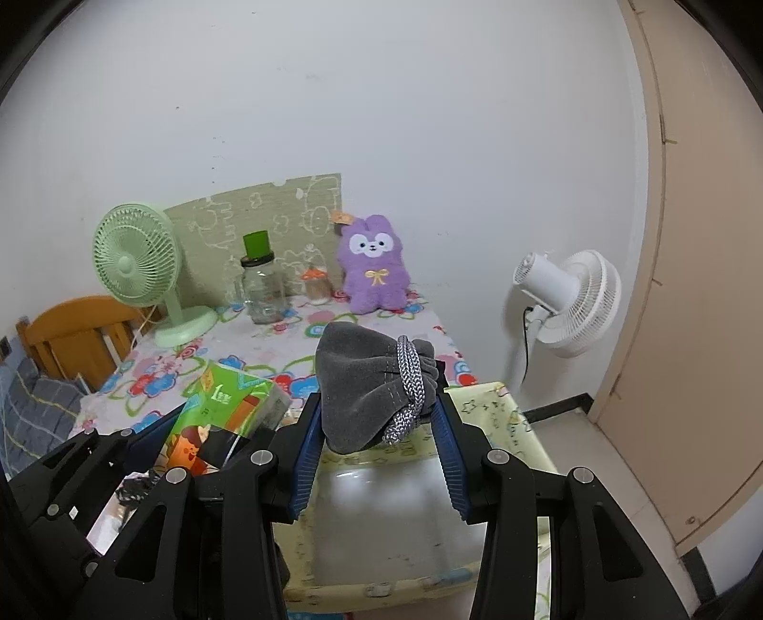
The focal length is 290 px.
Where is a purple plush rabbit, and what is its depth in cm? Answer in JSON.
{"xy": [375, 269], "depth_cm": 57.6}
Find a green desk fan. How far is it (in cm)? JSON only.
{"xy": [139, 267], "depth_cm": 39.6}
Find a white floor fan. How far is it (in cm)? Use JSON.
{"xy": [568, 295], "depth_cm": 58.9}
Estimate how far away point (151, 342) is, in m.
0.548
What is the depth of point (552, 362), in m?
0.969
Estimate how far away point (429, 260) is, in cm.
71.9
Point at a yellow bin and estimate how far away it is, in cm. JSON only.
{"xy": [501, 420], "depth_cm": 23.1}
